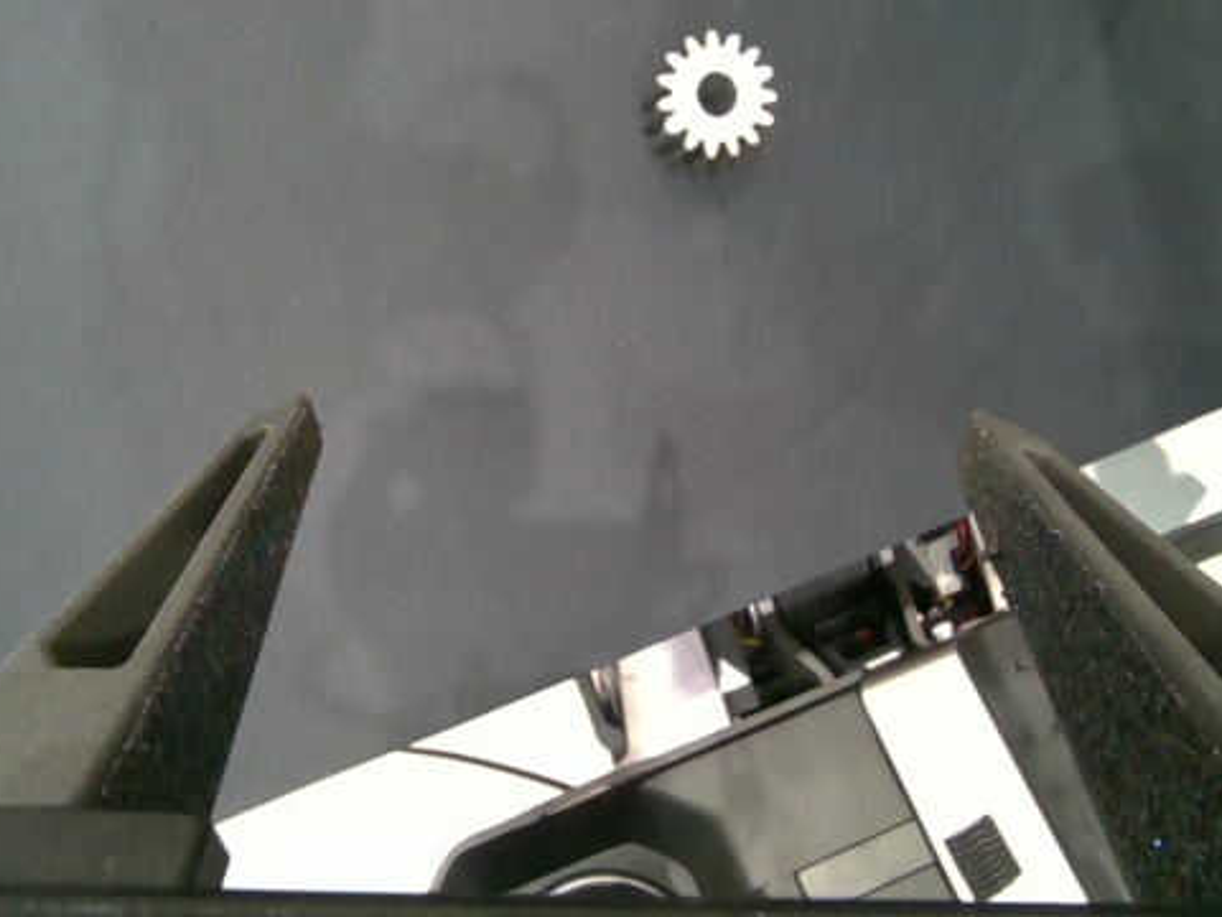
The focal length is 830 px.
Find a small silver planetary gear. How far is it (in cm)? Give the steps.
Pixel: (714, 100)
Opposite edges: (660, 95), (775, 95)
Size in pixels = 775 - 660 = 115 px
True size: about 4.1 cm
Distance = focal length * true size / size in pixels = 830 * 4.1 / 115 = 29.6 cm
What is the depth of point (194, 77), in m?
0.283
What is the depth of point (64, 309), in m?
0.285
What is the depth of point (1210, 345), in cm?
35.5
